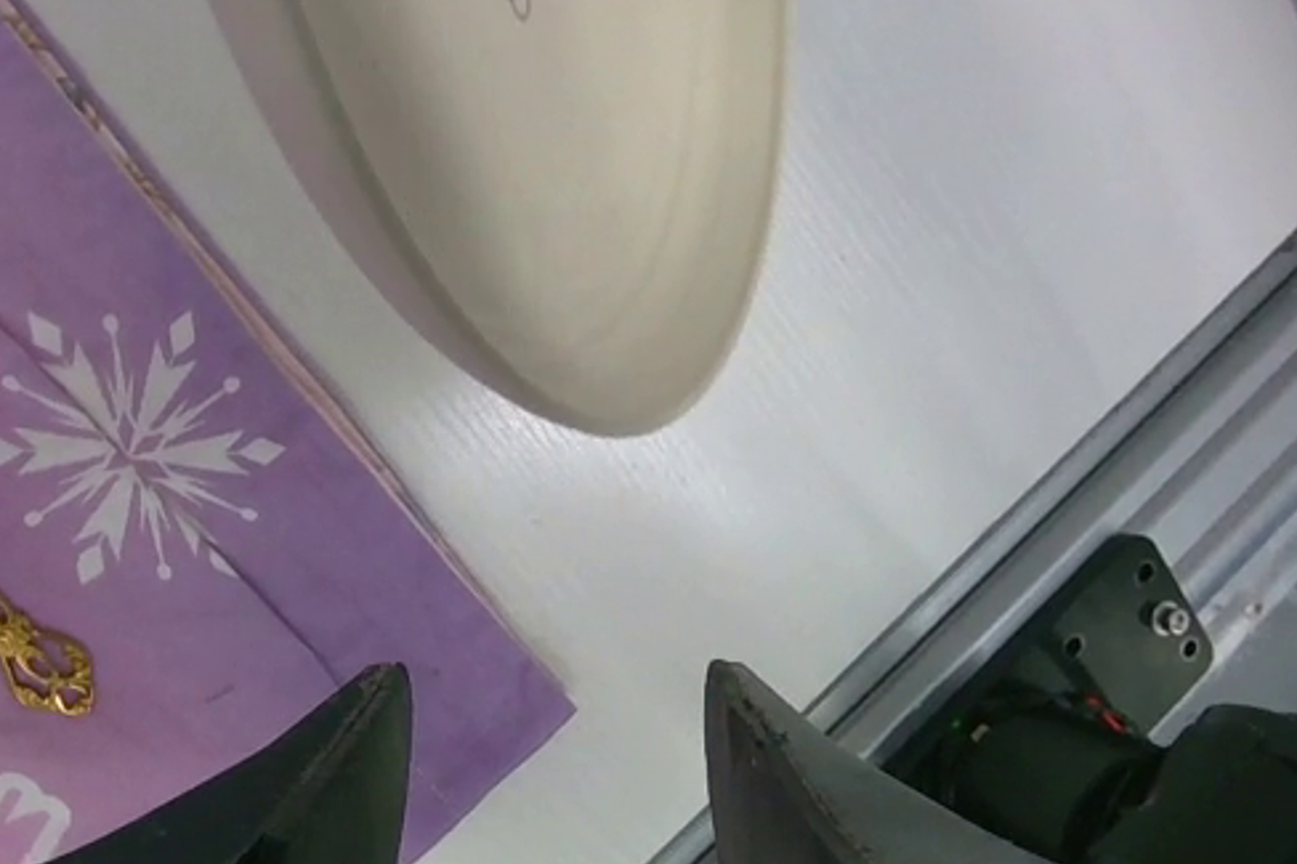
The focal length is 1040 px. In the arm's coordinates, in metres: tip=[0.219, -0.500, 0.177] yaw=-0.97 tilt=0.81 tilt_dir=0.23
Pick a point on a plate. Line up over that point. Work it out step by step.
Plate: at (535, 134)
Where the gripper would land: (370, 562)
Gap right in the picture ≈ 0.011 m
Gap up in the picture ≈ 0.087 m
Picture right, in the arm's axes = (cos(yaw), sin(yaw)) = (cos(-0.97), sin(-0.97)) = (0.565, -0.825)
Picture up, in the arm's axes = (-sin(yaw), cos(yaw)) = (0.825, 0.565)
Move = gap right × picture right + gap up × picture up = 0.011 × (0.565, -0.825) + 0.087 × (0.825, 0.565) = (0.078, 0.040) m
New position = tip + move = (0.219, -0.500) + (0.078, 0.040) = (0.297, -0.460) m
Length of the move = √(0.078² + 0.040²) = 0.088 m
Lined up to begin with (within 0.02 m)? 0.088 ≥ 0.02, so no
